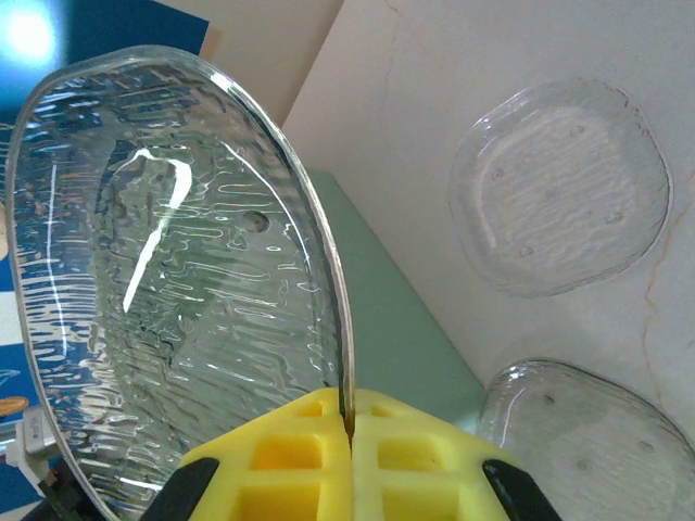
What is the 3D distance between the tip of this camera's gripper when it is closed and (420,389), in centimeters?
23.2

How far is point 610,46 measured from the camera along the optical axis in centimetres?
27.6

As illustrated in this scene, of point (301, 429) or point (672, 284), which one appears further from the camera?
point (672, 284)

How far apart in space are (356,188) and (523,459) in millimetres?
292

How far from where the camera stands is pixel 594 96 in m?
0.284

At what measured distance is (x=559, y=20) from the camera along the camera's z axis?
0.299 metres

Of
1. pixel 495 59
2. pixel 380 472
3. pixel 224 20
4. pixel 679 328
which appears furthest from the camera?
pixel 224 20

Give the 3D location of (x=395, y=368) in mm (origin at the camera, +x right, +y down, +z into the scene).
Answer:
(37, 80, 315)

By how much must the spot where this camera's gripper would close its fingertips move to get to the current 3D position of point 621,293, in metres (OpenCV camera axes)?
(0.178, -0.012, 0.180)

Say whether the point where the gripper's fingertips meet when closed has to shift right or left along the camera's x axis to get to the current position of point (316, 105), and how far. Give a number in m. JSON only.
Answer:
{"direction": "left", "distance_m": 0.035}

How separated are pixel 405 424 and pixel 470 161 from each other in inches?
12.38

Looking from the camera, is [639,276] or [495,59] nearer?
[639,276]

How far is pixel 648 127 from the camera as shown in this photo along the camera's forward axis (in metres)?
0.261

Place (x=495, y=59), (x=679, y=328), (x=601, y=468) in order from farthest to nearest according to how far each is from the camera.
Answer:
(x=495, y=59)
(x=601, y=468)
(x=679, y=328)

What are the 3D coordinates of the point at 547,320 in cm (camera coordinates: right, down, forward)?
(14.8, 4.4, 30.9)

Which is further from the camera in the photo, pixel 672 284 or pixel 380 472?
pixel 672 284

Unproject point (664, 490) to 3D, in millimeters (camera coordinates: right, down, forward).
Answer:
(195, 140, 258)

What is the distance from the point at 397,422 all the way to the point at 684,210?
265 millimetres

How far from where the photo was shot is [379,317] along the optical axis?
1.145 feet

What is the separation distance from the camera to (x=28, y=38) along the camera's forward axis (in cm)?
37.1

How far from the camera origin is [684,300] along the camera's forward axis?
0.250m

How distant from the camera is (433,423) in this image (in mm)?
75

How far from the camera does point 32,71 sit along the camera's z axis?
0.389 m

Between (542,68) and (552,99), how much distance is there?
25 mm

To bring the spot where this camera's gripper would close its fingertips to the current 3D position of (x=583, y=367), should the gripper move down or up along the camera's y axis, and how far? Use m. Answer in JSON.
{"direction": "down", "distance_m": 0.040}

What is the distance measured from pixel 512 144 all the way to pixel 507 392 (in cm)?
19.3

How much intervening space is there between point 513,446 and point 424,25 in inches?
14.52
